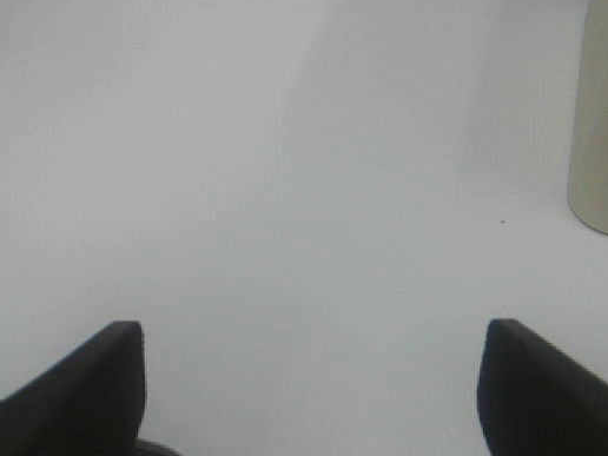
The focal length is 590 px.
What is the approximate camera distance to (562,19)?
59.6 centimetres

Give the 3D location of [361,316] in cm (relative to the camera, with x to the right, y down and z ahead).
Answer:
(3.8, 5.9, 39.4)

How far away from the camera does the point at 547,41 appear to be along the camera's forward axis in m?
0.57

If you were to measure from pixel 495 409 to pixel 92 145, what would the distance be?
0.43 m

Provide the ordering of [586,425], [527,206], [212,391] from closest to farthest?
1. [586,425]
2. [212,391]
3. [527,206]

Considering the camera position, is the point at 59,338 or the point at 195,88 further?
the point at 195,88

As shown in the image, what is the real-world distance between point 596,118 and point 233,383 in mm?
305

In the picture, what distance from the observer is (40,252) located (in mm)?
420

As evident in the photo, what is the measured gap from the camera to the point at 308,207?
17.62 inches

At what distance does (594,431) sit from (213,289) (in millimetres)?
341

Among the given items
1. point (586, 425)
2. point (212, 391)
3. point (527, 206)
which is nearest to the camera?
point (586, 425)

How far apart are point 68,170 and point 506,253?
1.110ft

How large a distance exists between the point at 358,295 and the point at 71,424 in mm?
324

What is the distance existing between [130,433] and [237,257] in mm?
307

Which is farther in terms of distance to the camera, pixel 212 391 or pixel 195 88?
pixel 195 88

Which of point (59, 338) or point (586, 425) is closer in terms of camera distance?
point (586, 425)

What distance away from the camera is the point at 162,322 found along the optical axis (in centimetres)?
39.0

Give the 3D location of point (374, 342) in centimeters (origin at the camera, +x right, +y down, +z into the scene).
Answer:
(4.5, 7.4, 38.4)

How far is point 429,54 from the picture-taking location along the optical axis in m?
0.56

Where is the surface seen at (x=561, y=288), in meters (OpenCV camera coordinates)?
(0.178, 0.041, 0.410)

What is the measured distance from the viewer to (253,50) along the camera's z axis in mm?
559

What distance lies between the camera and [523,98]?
525 mm

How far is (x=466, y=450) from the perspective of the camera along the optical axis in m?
0.34
